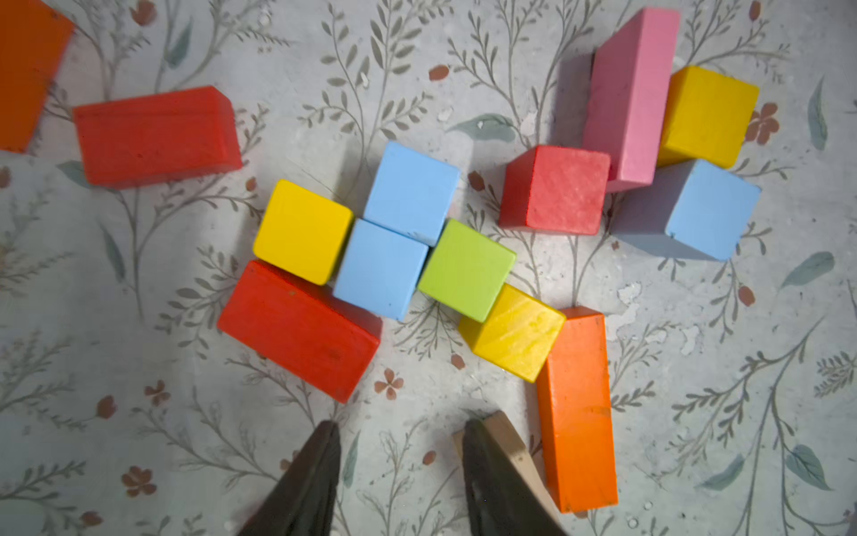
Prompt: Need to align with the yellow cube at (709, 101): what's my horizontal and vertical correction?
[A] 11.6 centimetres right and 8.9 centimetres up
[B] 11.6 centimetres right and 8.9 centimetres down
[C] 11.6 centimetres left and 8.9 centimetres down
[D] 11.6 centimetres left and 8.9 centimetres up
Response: [A]

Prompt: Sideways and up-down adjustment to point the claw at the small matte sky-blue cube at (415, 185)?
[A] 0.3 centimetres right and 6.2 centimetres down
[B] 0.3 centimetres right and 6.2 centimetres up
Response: [B]

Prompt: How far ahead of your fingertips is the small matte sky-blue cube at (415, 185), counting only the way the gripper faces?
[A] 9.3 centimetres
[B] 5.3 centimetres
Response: [B]

